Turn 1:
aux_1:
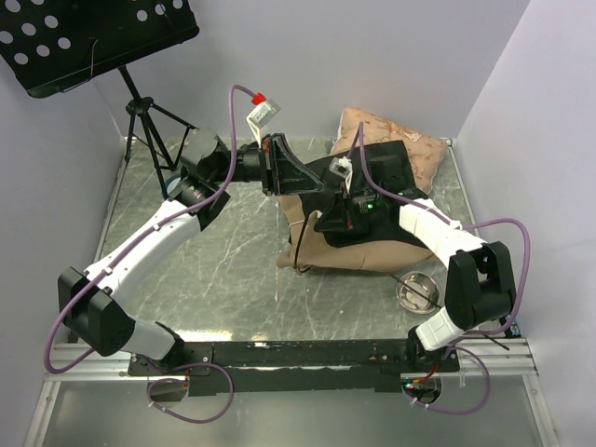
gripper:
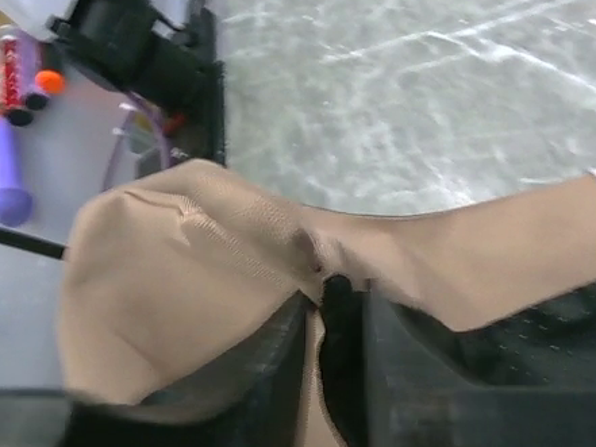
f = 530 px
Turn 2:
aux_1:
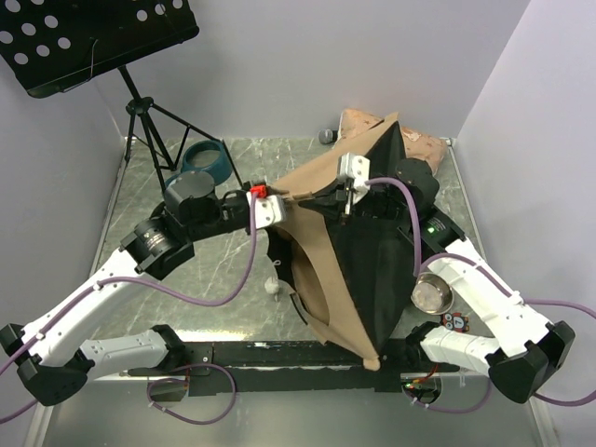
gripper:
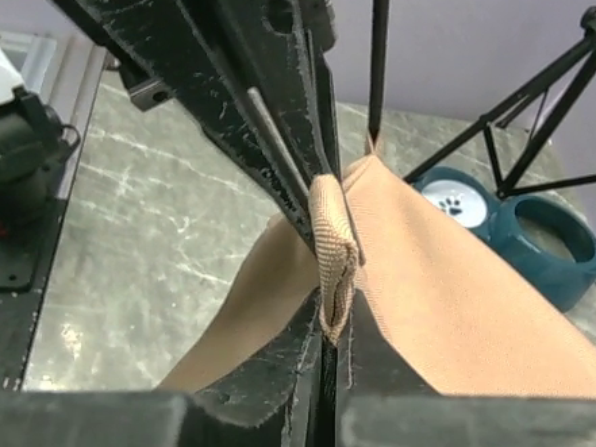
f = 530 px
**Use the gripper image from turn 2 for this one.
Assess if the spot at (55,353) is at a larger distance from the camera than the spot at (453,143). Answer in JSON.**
{"value": false}

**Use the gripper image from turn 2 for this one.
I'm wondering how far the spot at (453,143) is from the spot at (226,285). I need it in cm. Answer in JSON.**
{"value_cm": 32.4}

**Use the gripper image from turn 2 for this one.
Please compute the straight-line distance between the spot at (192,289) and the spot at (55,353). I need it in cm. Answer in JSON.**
{"value_cm": 13.5}

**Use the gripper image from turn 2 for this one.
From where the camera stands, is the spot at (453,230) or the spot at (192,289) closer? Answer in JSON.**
{"value": "spot at (453,230)"}

